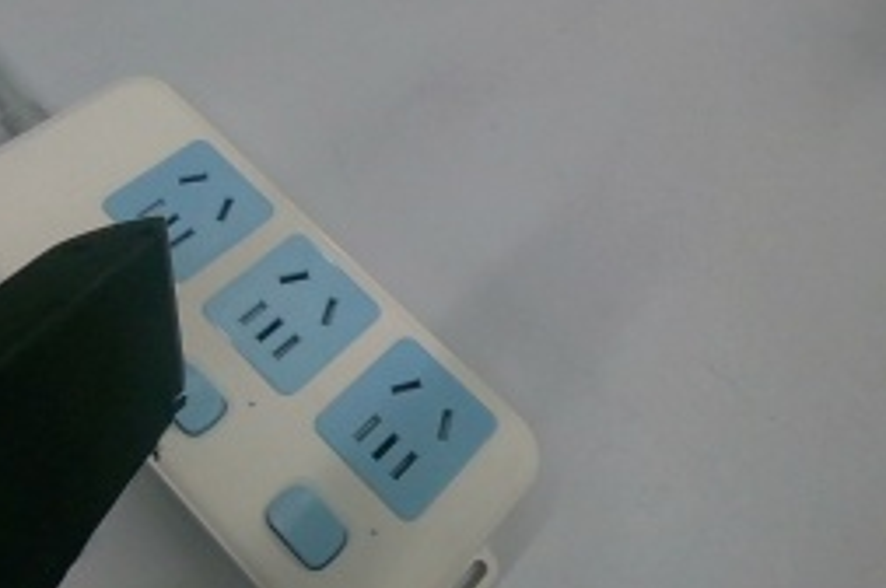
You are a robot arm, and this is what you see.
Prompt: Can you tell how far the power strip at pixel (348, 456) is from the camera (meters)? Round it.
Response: 0.18 meters

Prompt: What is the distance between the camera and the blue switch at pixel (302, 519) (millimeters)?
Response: 171 millimeters

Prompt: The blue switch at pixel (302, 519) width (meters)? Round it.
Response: 0.01 meters

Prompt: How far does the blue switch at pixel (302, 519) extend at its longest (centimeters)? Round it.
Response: 2 centimeters

